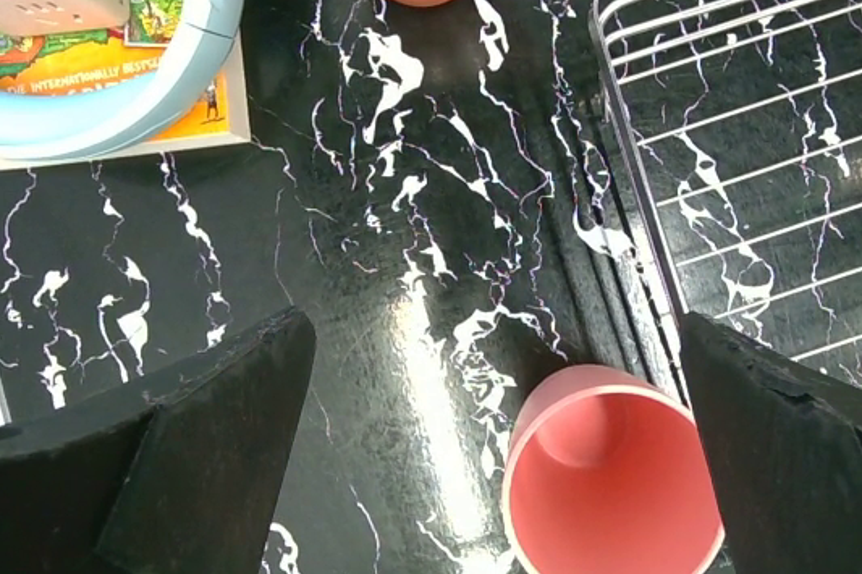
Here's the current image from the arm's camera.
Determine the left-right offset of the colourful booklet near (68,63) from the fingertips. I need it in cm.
Left 20.8 cm.
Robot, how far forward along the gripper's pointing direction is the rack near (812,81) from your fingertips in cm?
About 19.0 cm.
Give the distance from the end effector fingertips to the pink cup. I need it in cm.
About 15.1 cm.
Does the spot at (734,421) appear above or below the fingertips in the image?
Below.
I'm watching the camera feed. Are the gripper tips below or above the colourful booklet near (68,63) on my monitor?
Below.
